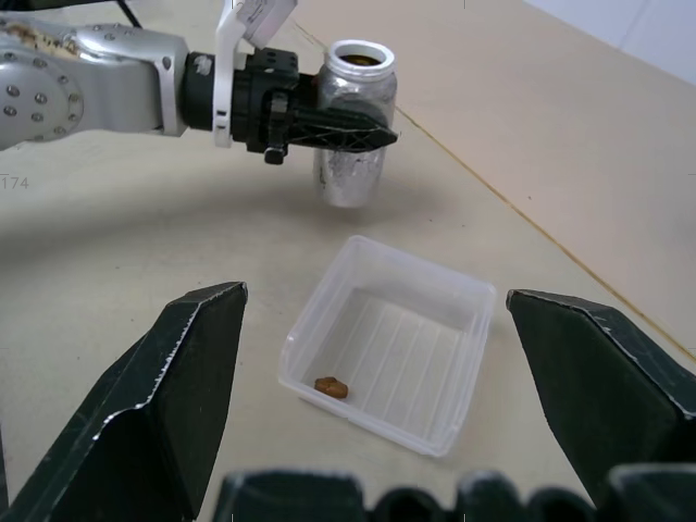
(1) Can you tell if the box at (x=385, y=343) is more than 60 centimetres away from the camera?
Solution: no
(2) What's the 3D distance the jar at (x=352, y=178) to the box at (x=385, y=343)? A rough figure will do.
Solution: approx. 12 centimetres
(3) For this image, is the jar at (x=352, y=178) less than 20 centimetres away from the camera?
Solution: no
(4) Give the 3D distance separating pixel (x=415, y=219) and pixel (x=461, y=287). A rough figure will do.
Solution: approx. 8 centimetres
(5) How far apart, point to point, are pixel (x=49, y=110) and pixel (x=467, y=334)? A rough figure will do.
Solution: approx. 28 centimetres
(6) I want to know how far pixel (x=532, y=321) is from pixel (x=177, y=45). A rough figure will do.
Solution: approx. 26 centimetres
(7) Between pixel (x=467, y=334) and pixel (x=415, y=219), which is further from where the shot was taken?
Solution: pixel (x=415, y=219)
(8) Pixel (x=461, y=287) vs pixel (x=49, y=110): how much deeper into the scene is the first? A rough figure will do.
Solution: approx. 5 centimetres
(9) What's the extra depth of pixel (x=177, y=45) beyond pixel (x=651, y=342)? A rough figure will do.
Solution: approx. 19 centimetres
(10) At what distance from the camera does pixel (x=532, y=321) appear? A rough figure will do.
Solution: approx. 9 centimetres
